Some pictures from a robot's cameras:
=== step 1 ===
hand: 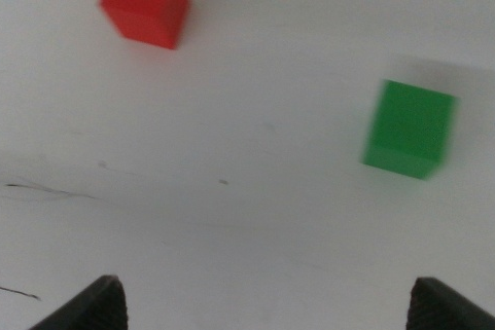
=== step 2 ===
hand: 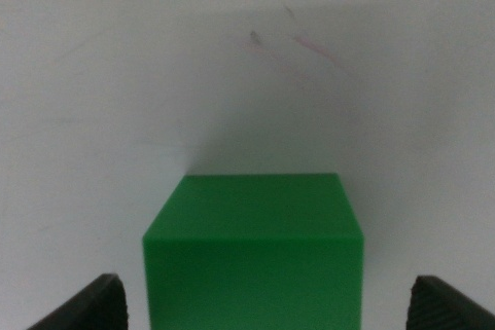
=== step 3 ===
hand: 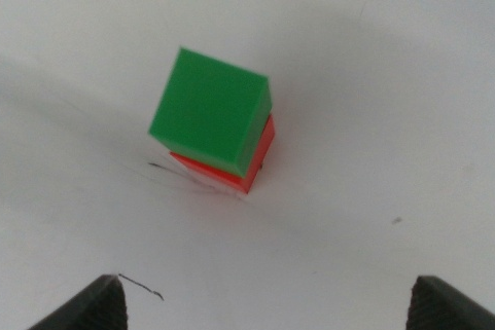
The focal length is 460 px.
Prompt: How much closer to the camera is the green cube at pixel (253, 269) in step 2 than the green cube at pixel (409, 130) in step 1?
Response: 19.5 centimeters.

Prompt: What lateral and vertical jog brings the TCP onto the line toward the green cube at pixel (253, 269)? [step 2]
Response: Left by 0.4 centimeters and up by 1.1 centimeters.

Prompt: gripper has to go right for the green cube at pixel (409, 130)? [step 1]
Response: Yes.

